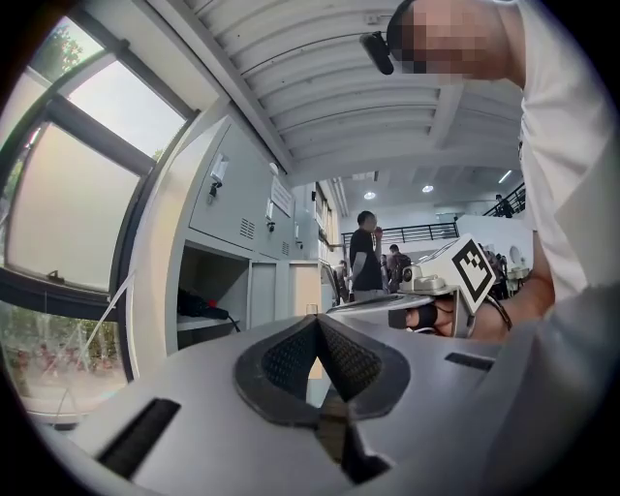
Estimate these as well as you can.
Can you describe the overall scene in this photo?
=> A fisheye view looks past a dark gripper into a bright indoor space with a white ridged ceiling. Pale lockers and large windows line the left side, while a person in a white top is close by on the right. Other people stand in the background near a raised area with a dark railing.
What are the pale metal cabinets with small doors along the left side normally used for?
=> Storing belongings securely
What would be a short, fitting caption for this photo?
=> Gripper's view of a room with lockers
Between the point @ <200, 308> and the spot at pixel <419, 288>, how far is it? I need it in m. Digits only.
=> 0.572
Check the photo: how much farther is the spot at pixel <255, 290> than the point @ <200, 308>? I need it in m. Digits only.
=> 0.119
